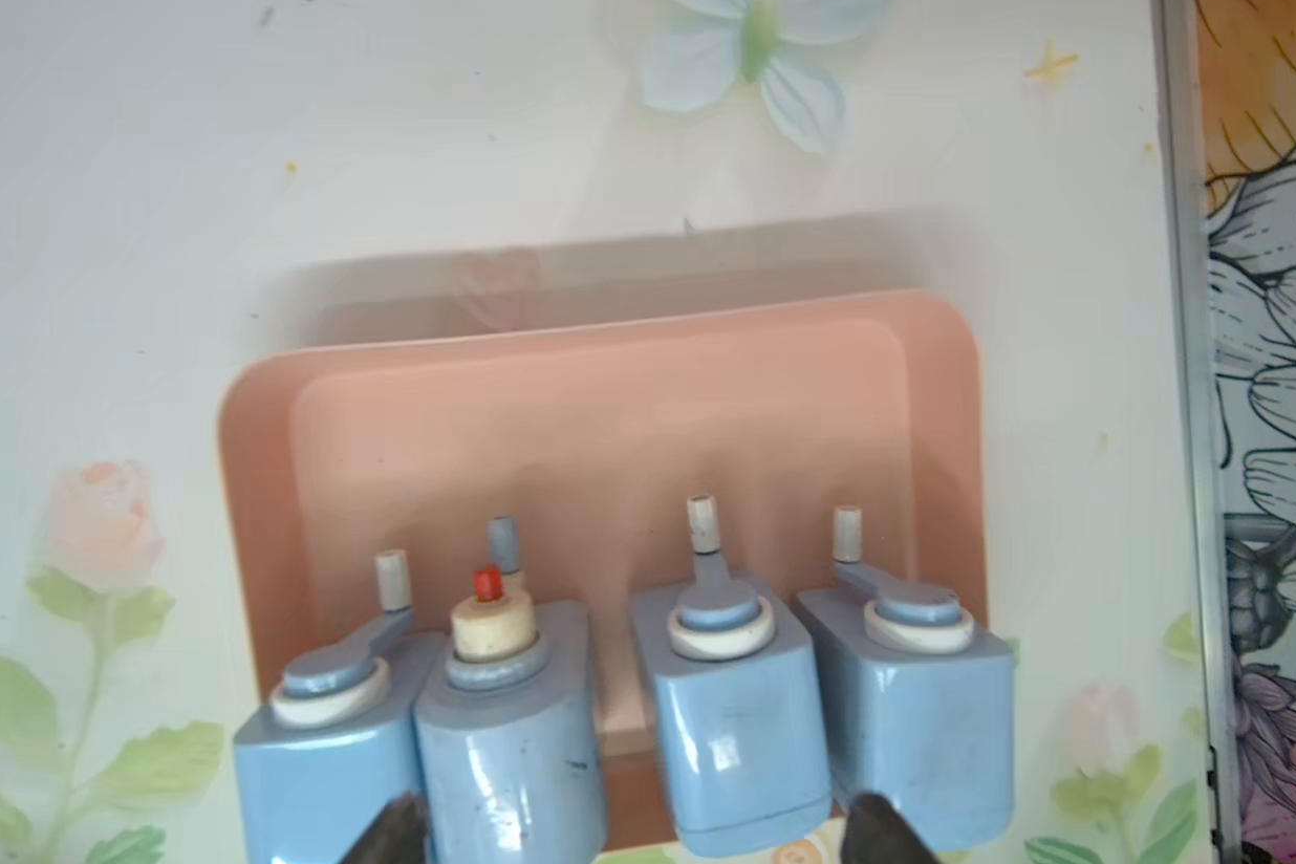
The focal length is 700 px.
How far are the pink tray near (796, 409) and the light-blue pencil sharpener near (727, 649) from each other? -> Around 4.2 in
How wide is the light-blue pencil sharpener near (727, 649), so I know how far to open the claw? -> Around 2.2 in
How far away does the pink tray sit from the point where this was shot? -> Around 11.6 in
